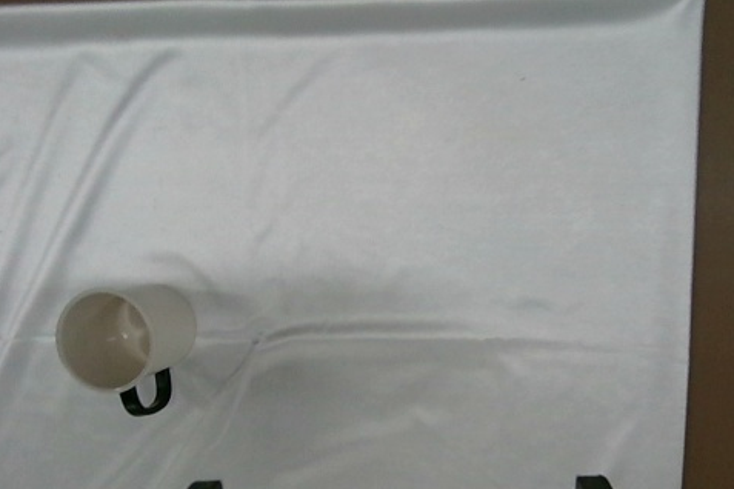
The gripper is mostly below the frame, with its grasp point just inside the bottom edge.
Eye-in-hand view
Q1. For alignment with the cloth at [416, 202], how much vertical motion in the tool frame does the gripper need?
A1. Up by 7.7 centimeters.

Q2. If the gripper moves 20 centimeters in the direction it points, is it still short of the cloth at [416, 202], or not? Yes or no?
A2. Yes.

